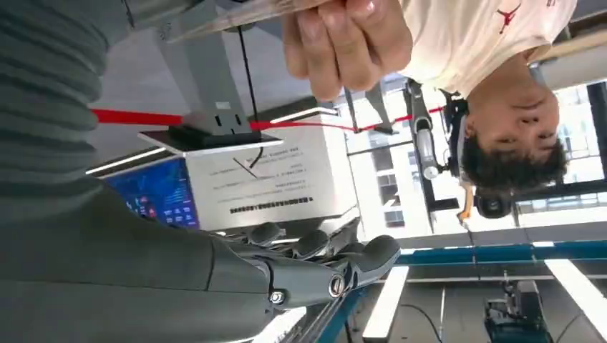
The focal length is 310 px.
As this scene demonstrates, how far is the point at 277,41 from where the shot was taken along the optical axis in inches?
113.62

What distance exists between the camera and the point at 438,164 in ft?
6.01

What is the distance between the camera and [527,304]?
166.8cm

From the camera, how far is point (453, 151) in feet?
5.80
